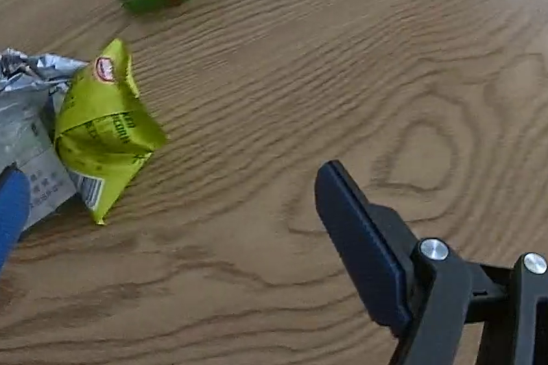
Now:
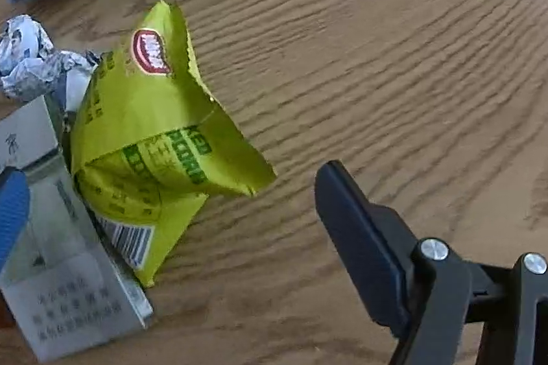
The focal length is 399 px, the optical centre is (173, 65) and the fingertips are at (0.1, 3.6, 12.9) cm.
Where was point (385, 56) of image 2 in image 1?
[267, 78]
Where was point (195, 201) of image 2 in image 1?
[131, 167]
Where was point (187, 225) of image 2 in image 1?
[126, 183]
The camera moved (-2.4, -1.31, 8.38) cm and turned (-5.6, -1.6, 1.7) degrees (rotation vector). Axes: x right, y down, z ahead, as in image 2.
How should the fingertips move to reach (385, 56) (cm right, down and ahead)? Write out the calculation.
Match in image 1: (267, 78)
Lens distortion: too large to triangulate
Depth by eye ≈ 14.6 cm
Right of the camera ≈ 8.6 cm
Down from the camera ≈ -0.4 cm
From the fingertips = (right, down, depth) - fingertips = (8.6, -0.4, 14.6) - (0.1, 3.6, 12.9) = (8.5, -4.0, 1.7) cm
If I closed now, would that point be between the fingertips? no
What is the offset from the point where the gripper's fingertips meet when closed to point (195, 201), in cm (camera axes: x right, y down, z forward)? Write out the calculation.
Match in image 1: (131, 167)
Lens distortion: small
Corrected for the turn = (131, 167) rotated by (5.6, 1.6, -1.7) degrees = (145, 127)
Disparity in y = 127 - 201 = -74 px
Pixels from centre = 127 - 65 = 62 px
Depth = (focal length · move down - pixels from centre · move ahead) / disparity = (399 · (-1.31) - 62 · 8.38) / (-74) = (-522.69 - 519.56) / (-74) = -1042.25 / (-74) = 14.1 cm
Right of the camera ≈ 0.8 cm
Down from the camera ≈ 5.0 cm
From the fingertips = (right, down, depth) - fingertips = (0.8, 5.0, 14.1) - (0.1, 3.6, 12.9) = (0.7, 1.4, 1.2) cm
If I closed now, would that point be between the fingertips? maybe
